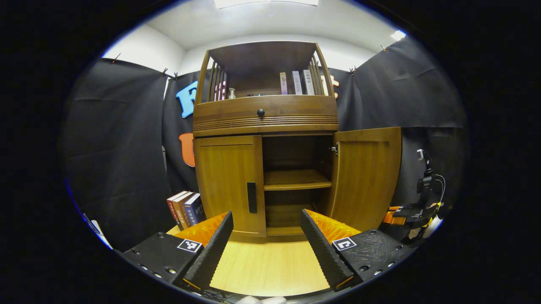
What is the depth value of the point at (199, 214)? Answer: 54.7 cm
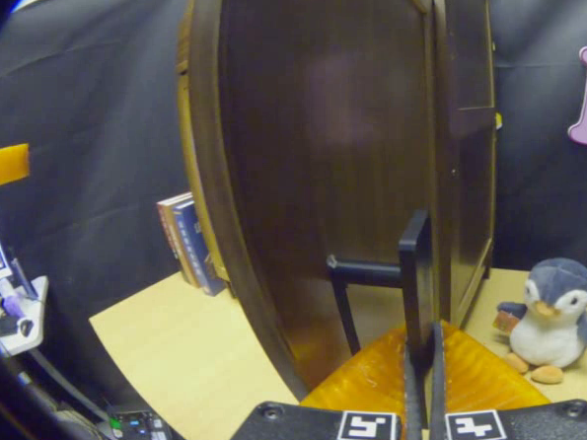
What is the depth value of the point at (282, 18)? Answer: 11.3 cm
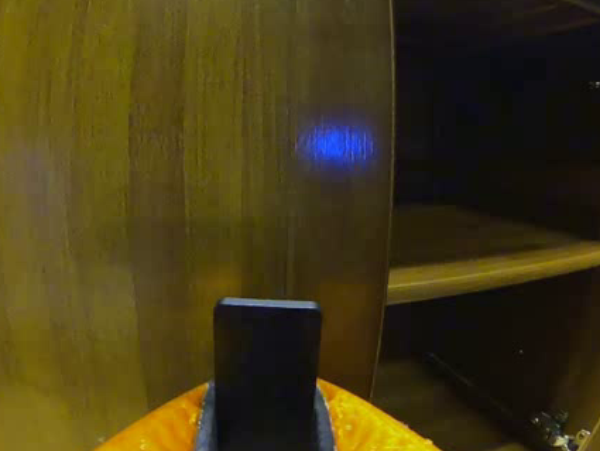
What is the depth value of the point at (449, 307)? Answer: 57.1 cm
